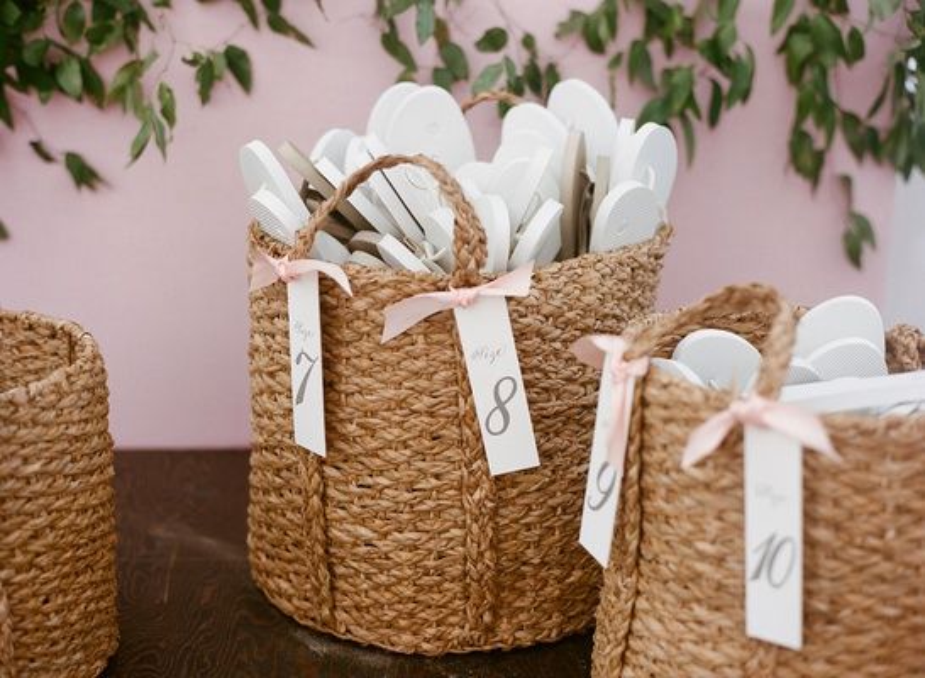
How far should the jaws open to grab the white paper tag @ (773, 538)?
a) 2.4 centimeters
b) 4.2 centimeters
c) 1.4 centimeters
b)
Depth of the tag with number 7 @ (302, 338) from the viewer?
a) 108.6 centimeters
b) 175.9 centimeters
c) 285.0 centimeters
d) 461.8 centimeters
b)
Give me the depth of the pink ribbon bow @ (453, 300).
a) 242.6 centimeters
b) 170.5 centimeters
b)
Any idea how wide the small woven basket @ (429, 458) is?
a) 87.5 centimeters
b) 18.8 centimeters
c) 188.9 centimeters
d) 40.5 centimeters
d)
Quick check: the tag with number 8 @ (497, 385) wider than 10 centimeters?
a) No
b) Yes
a)
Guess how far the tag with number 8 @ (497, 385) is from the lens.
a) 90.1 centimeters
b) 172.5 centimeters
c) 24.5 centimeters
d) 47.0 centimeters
b)
